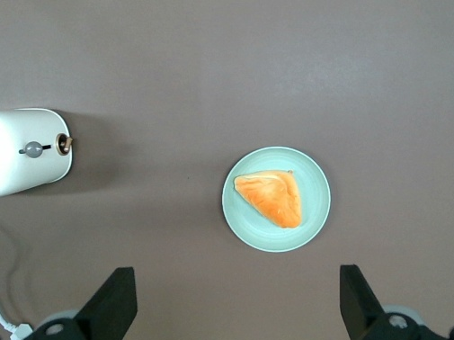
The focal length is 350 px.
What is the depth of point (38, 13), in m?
0.622
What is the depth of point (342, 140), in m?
0.651
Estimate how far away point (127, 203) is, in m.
0.657
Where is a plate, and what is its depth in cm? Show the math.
Position in the image: (317, 171)
Endpoints: (222, 199), (330, 199)
Span in pixels = 330 - 222 = 108 px
Real span ≈ 20.1 cm
Depth = focal length · real span / span in pixels = 350 · 20.1 / 108 = 65.1 cm
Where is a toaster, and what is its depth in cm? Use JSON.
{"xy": [16, 171], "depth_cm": 49.9}
